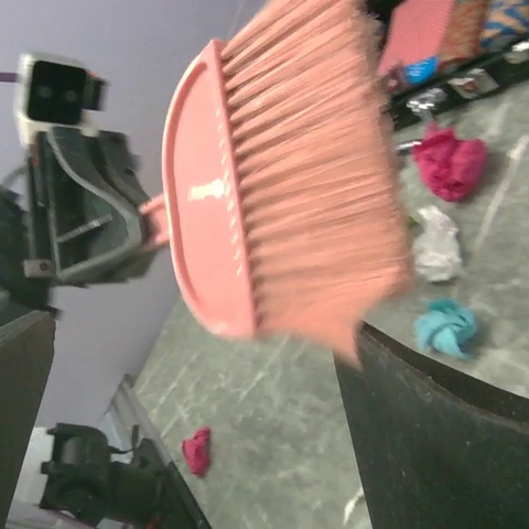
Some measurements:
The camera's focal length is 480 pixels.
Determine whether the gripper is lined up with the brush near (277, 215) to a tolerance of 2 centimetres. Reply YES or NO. NO.
